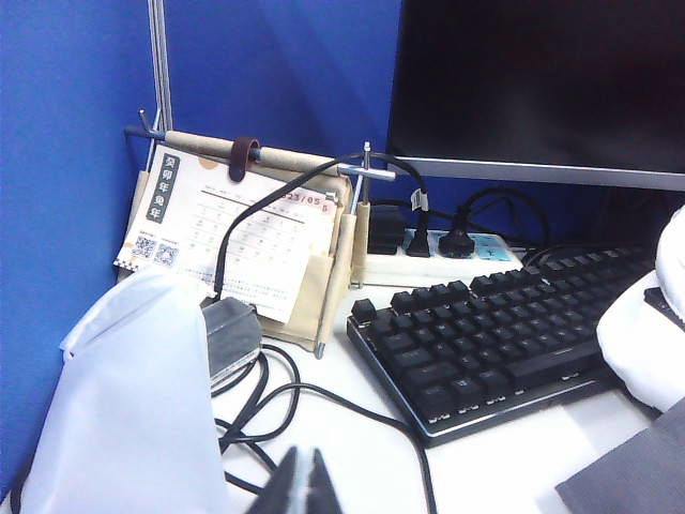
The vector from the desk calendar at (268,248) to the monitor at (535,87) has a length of 26.2 centimeters.
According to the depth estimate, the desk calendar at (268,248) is 40.7 centimeters from the camera.
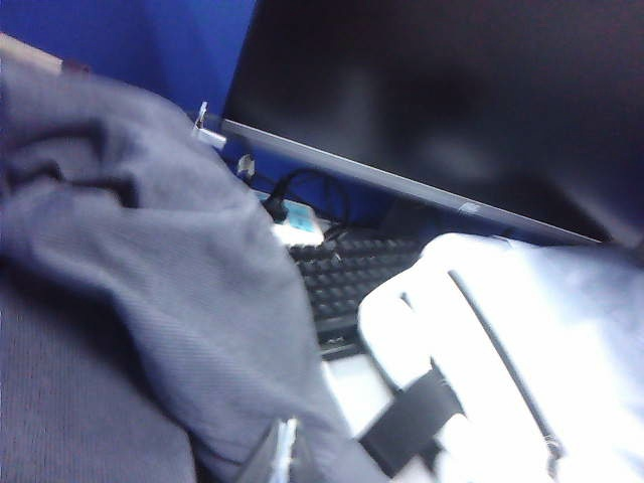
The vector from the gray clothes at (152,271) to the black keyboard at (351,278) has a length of 27.9 centimeters.
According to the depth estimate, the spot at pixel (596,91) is 49.8 centimeters from the camera.
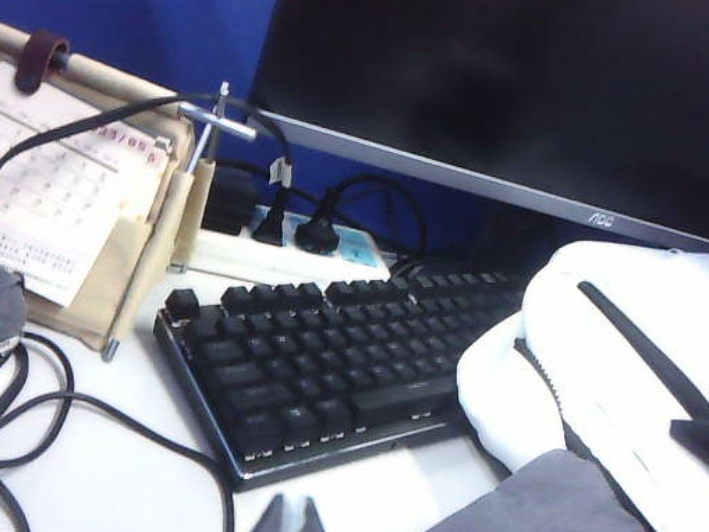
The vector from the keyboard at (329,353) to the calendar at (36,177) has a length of 20.3 centimeters.
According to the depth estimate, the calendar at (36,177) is 37.1 centimeters from the camera.
